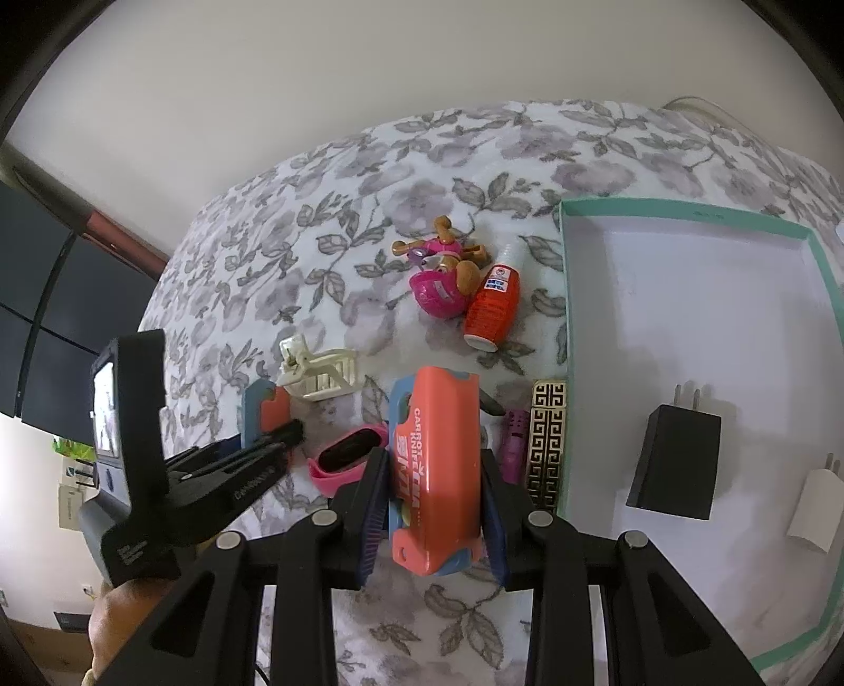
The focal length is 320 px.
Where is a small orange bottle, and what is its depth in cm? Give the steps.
Position in the image: (490, 315)
Opposite edges: (481, 286), (518, 304)
Span in pixels = sqrt((518 - 481)^2 + (304 - 286)^2) = 41 px
Actual span: about 2.5 cm
Depth = focal length * actual span / span in pixels = 320 * 2.5 / 41 = 19.5 cm
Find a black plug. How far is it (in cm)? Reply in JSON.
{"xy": [678, 463], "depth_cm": 11.1}
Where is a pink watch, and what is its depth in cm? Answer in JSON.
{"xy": [338, 465], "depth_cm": 18.7}
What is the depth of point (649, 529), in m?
0.126
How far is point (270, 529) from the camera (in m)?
0.219
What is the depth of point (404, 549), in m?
0.099
